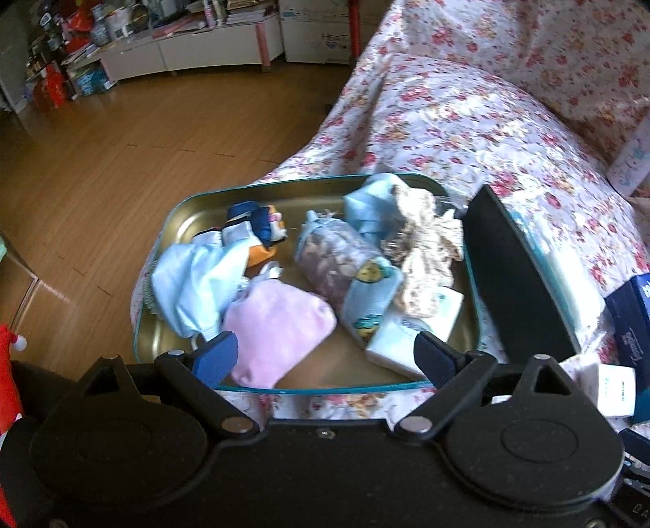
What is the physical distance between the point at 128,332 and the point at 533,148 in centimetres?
94.2

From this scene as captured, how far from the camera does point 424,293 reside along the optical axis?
0.205 m

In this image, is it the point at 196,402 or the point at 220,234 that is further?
the point at 220,234

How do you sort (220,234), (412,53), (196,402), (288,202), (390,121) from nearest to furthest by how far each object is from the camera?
(196,402), (220,234), (288,202), (390,121), (412,53)

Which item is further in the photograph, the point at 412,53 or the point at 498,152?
the point at 412,53

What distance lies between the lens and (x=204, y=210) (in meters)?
0.325

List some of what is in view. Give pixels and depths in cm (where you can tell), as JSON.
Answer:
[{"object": "pink pouch", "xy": [276, 329], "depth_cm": 19.8}, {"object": "white tissue pack", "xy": [410, 337]}, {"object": "teal-rimmed metal tray", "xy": [183, 207], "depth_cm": 30.9}, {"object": "mesh bag", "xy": [336, 260]}]

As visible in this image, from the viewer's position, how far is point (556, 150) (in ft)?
1.179

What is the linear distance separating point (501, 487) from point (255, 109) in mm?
1287

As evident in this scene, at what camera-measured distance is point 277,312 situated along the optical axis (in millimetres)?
204

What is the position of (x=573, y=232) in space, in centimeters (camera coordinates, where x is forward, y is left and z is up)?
(27.7, -29.7, 3.8)

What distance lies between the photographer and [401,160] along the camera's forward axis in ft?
1.130

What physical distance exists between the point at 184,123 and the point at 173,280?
46.58 inches

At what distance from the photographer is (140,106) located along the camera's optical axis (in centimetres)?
125.7

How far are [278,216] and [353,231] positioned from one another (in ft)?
0.257

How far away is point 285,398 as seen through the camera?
0.216 m

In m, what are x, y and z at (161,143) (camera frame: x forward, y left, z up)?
(1.035, 0.682, 0.493)

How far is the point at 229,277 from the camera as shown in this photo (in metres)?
0.220
